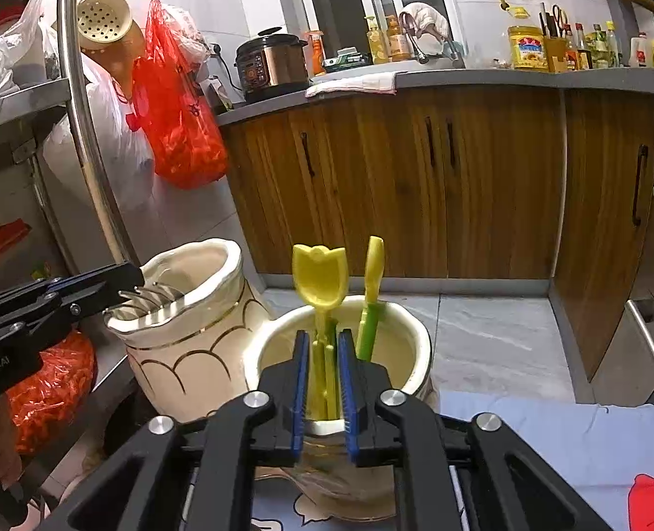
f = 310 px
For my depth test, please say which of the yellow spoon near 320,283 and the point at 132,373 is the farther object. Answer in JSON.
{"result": "point at 132,373"}
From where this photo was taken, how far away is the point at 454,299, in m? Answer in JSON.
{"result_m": 1.070}
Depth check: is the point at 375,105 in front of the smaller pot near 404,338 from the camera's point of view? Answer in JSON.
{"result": false}
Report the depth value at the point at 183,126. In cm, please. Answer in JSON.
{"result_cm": 75.6}
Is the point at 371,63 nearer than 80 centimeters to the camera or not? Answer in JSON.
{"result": false}
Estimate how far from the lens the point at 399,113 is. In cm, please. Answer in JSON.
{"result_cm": 80.5}
